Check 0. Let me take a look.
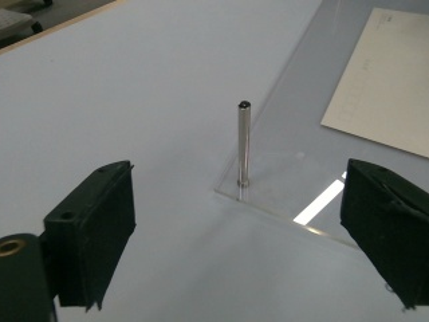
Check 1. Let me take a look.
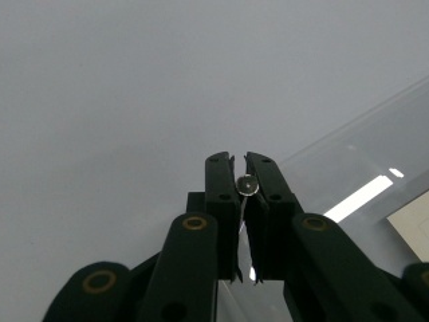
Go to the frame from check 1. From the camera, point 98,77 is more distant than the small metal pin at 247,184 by 6.7 centimeters.
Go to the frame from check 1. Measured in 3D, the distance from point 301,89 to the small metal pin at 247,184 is 10.1 centimeters.
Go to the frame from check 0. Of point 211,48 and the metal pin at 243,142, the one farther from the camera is point 211,48.
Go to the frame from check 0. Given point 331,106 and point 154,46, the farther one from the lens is point 154,46.
